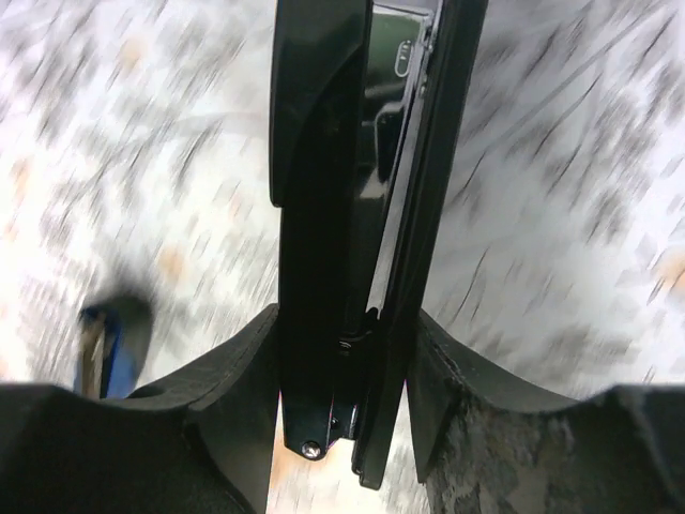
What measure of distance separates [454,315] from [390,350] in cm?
6.3

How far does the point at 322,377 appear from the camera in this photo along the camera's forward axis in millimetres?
132

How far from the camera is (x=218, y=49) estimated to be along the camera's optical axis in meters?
0.164

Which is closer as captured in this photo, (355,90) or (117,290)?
(355,90)

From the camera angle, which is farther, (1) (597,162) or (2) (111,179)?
(2) (111,179)

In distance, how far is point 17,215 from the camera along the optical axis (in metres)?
0.229

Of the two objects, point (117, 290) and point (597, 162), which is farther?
point (117, 290)

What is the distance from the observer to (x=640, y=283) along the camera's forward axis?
0.494 ft

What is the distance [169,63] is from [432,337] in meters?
0.154

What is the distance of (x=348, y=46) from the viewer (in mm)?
98

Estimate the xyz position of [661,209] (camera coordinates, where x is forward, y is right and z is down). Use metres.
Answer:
(0.141, 0.107, -0.018)

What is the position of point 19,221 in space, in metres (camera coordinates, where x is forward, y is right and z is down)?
(0.230, -0.182, -0.023)

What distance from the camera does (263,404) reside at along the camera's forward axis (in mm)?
105

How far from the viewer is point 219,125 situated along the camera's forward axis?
17.6 centimetres

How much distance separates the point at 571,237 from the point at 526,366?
5.8 centimetres

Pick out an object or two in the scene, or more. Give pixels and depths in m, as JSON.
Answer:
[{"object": "long black hinged bar", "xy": [364, 161], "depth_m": 0.108}]

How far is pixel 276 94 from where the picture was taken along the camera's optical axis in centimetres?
10.3

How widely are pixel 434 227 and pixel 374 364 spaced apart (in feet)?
0.156
